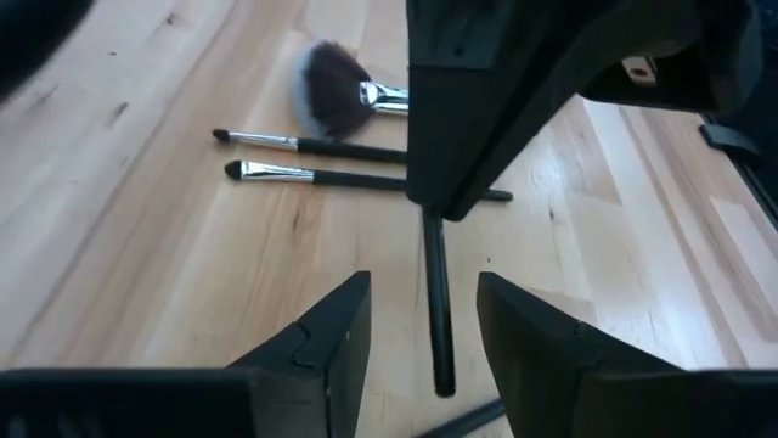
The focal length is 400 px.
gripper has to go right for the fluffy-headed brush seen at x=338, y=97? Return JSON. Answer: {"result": false}
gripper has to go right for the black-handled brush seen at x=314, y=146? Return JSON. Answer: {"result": false}
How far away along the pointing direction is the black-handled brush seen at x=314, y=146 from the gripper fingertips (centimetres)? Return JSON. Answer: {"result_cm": 9.5}
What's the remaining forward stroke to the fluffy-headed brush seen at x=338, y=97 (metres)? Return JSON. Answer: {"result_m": 0.119}
